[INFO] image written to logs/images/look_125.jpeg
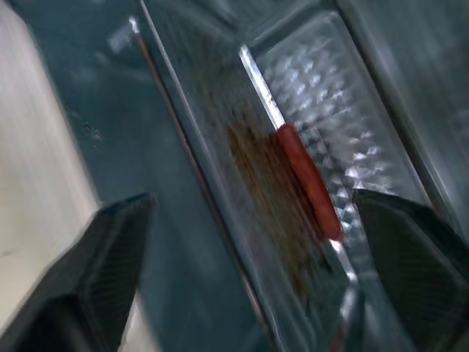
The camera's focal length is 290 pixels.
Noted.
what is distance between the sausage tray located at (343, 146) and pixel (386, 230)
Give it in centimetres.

26.3 cm

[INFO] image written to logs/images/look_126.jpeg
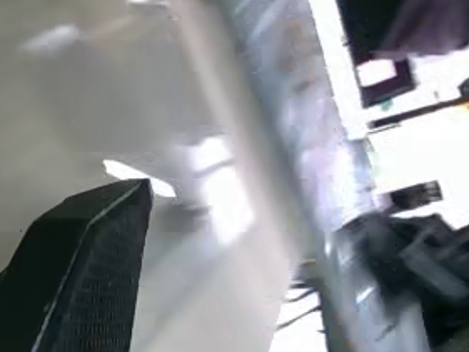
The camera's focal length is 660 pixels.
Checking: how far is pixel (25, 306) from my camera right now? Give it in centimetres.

6.7 cm

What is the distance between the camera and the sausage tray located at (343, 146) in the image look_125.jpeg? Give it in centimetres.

32.7 cm

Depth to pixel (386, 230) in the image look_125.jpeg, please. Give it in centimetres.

8.3 cm

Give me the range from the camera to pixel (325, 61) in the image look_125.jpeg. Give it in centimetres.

33.0 cm

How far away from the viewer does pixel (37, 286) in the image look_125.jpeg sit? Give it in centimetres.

6.1 cm

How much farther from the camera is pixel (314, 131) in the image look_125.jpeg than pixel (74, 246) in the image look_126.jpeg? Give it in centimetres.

26.5 cm

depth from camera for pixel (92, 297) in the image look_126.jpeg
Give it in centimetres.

7.6 cm

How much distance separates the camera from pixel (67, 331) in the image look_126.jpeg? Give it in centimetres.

6.8 cm

